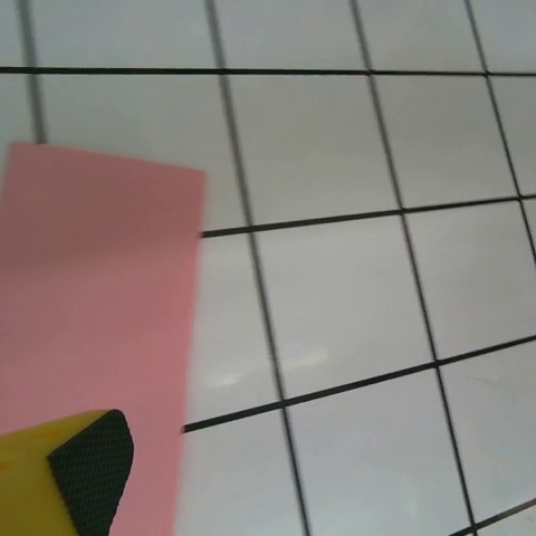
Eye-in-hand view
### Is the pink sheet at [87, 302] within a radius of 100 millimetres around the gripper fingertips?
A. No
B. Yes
A

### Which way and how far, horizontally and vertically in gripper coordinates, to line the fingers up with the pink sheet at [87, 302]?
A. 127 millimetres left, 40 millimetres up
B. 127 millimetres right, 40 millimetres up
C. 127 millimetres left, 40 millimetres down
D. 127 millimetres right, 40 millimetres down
C

